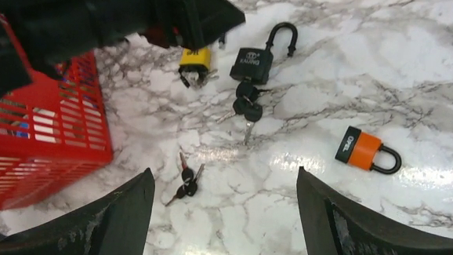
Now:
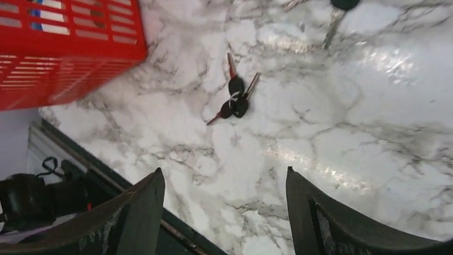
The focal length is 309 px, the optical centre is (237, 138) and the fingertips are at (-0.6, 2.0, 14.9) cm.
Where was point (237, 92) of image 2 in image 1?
[188, 179]
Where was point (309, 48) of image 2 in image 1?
[235, 145]
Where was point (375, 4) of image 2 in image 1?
[270, 118]
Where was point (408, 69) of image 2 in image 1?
[293, 153]
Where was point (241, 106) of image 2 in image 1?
[192, 188]
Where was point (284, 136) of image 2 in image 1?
[224, 205]
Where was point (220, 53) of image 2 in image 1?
[174, 153]
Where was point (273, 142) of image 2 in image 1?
[217, 211]
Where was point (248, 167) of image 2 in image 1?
[199, 233]
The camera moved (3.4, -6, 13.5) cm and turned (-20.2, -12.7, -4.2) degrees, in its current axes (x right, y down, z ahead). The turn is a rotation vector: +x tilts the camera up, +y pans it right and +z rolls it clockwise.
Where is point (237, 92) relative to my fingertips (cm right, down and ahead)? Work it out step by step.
In image 1: (188, 179)
Lens distortion: small
Corrected for the turn = (188, 179) rotated by (20.2, 12.7, 4.2) degrees = (259, 67)
Shift in y = 67 - 92 = -25 px
Pixels from centre = 67 - 138 = -71 px
Depth = (focal length * move down - pixels from centre * move ahead) / shift = (309 * (-6) - (-71) * 13.5) / (-25) = (-1854 - (-958.5)) / (-25) = -895.5 / (-25) = 35.8 cm
Right of the camera = (x - centre x) * depth / focal length = (237 - 237) * 35.8 / 309 = 0.0 cm
Down from the camera = (y - centre y) * depth / focal length = (92 - 138) * 35.8 / 309 = -5.3 cm
From the fingertips = (right, down, depth) - fingertips = (0.0, -5.3, 35.8) - (-0.6, 2.0, 14.9) = (0.6, -7.3, 20.9) cm
If I closed now, would that point be between the fingertips? no
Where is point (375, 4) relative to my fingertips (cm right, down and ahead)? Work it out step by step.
In image 1: (270, 118)
Lens distortion: small, but there's too little parallax to triangulate reliably
Estimated depth ~ 26.0 cm
Right of the camera ~ 11.8 cm
Down from the camera ~ -11.4 cm
From the fingertips = (right, down, depth) - fingertips = (11.8, -11.4, 26.0) - (-0.6, 2.0, 14.9) = (12.4, -13.4, 11.1) cm
If I closed now, would that point be between the fingertips? no
